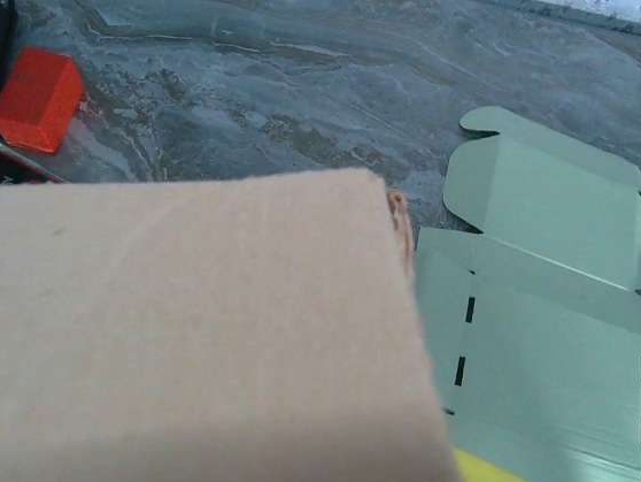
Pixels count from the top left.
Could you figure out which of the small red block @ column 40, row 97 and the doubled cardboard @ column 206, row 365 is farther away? the small red block
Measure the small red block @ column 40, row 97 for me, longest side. approx. 66 mm
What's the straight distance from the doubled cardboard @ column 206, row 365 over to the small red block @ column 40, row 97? approx. 317 mm
